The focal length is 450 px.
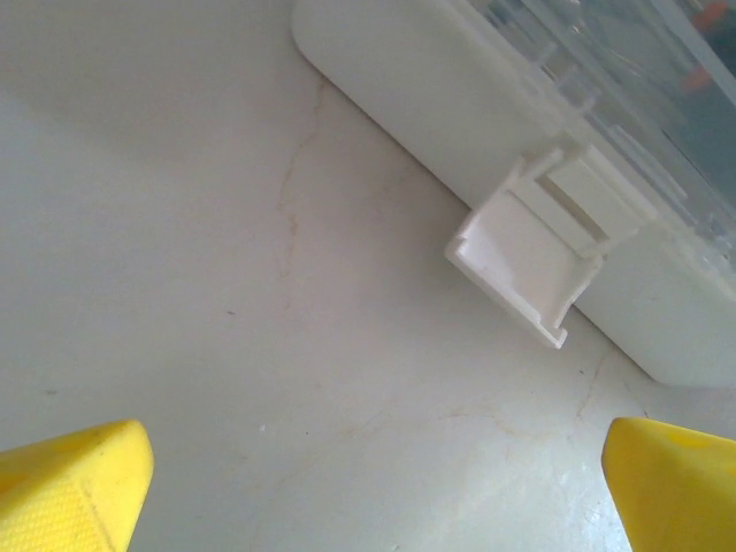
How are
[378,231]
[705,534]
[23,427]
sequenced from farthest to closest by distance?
[378,231] > [23,427] > [705,534]

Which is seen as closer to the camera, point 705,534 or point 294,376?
point 705,534

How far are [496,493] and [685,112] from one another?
148mm

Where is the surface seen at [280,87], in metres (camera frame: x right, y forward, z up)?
(-0.035, 0.180, 0.075)

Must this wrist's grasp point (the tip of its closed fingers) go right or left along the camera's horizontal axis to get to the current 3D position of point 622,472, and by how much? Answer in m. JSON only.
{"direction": "right", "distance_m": 0.048}

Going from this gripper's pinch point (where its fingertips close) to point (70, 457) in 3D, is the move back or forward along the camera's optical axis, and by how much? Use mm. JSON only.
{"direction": "back", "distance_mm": 19}

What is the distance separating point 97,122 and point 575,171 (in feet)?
0.52

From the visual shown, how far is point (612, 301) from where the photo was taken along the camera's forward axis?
0.640 feet

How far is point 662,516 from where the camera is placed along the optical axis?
0.08 meters

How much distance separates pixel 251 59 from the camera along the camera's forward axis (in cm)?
17.8

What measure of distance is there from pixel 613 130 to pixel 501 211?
41 millimetres

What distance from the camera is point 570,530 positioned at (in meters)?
0.18

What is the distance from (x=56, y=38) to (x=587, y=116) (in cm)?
17.6

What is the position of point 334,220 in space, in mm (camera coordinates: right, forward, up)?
(-13, 176, 21)

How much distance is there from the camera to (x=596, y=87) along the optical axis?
5.29 inches

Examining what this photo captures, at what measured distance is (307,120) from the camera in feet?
0.59

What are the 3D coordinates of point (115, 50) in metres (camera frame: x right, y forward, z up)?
(-0.090, 0.159, 0.080)

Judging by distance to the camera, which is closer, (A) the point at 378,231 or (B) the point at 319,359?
(B) the point at 319,359

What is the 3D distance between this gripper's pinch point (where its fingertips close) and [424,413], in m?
0.08

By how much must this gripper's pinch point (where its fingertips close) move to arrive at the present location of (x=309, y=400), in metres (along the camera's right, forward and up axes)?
(-0.022, 0.064, -0.009)

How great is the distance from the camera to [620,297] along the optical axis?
190 millimetres

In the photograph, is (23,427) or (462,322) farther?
(462,322)

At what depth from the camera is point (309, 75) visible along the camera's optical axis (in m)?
0.19

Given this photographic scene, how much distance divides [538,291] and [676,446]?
0.08 metres

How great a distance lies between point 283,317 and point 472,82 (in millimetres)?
101

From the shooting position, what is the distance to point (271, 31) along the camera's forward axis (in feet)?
0.61

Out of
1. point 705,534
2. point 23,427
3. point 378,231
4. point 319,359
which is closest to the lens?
point 705,534
